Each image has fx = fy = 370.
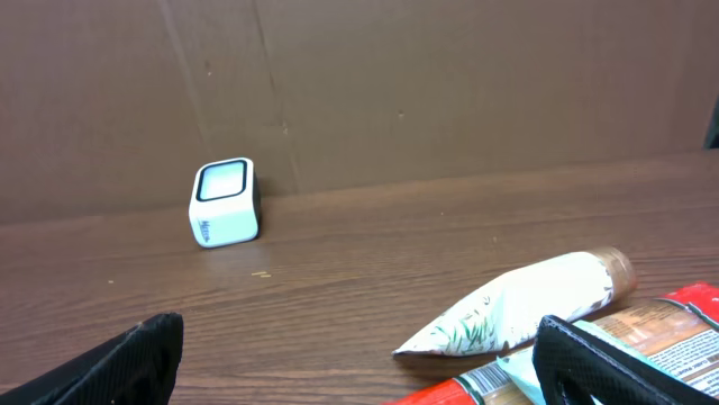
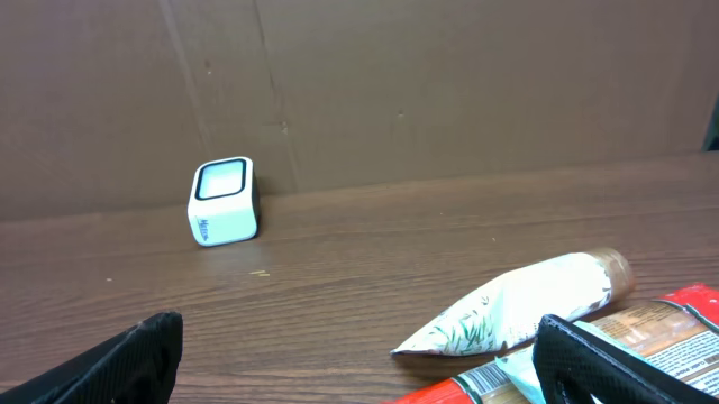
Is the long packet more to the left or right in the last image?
Right
